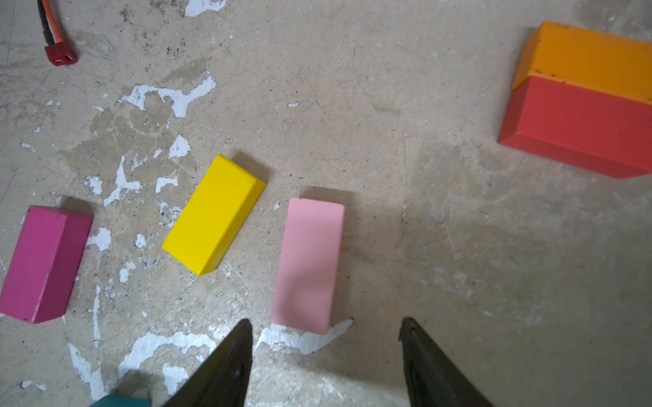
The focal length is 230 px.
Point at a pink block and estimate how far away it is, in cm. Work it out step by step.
Location: (302, 308)
Edges: (280, 261), (336, 270)
Apparent span = √((336 - 280)² + (270 - 261)²) = 57 px
True span ≈ 2.9 cm
Distance = focal length × true span / apparent span = 230 × 2.9 / 57 = 11.7 cm
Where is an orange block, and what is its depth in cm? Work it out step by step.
Location: (574, 45)
Edges: (583, 87), (589, 30)
Apparent span = √((589 - 583)² + (87 - 30)²) = 57 px
True span ≈ 2.8 cm
Distance = focal length × true span / apparent span = 230 × 2.8 / 57 = 11.3 cm
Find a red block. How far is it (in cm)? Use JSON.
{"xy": [582, 128], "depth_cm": 10.6}
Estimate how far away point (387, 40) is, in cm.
13.9
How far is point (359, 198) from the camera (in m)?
0.130
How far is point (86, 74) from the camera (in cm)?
16.4
